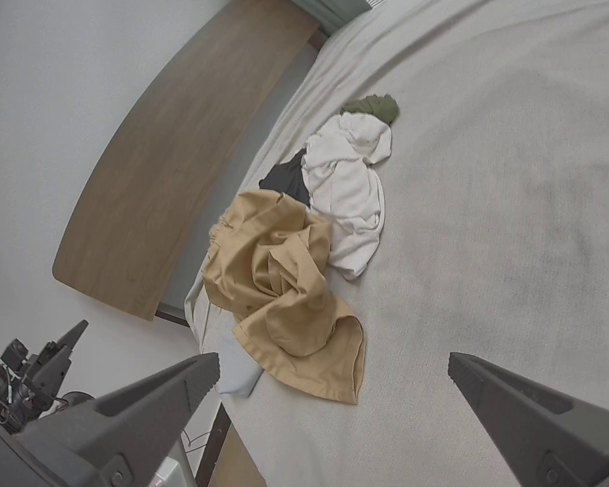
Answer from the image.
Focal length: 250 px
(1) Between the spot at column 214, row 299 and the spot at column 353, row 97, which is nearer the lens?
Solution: That's the spot at column 214, row 299.
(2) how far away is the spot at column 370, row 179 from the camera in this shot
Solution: Roughly 329 mm.
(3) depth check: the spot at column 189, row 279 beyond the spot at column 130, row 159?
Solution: Yes.
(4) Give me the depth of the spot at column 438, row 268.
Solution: That's 217 mm.
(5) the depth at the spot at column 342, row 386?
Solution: Depth: 238 mm.
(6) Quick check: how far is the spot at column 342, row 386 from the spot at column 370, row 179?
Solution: Just about 262 mm.
